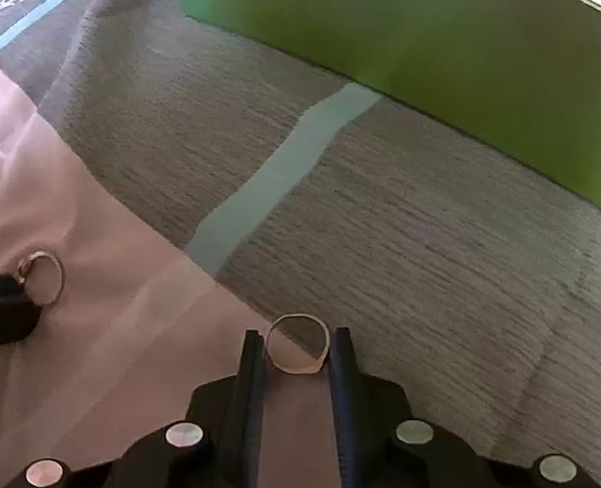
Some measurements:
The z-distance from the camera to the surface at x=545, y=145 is 140mm.
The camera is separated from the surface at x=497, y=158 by 156mm.
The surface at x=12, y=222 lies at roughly 157mm from the camera.
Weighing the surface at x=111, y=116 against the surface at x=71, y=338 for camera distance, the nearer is the surface at x=71, y=338.
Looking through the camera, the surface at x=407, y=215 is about 148mm away.
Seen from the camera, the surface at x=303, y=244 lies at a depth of 146mm.
